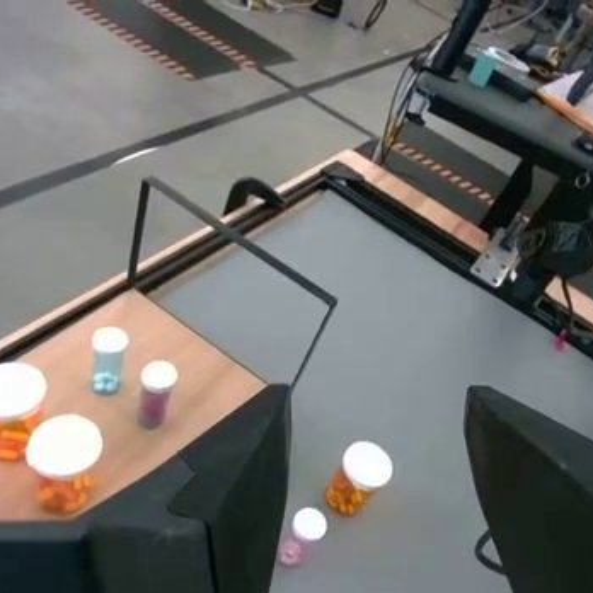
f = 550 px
Question: If the small pink bottle at [309, 522] were spun around to face directly away from the cap at [9, 385], which side of the picture would it be facing, left or right?
[1] left
[2] right
Answer: 2

Question: If the robot grabbed the cap at [9, 385] when it meant to grab the small pink bottle at [309, 522], did it err to the right or left?
[1] left
[2] right
Answer: 1

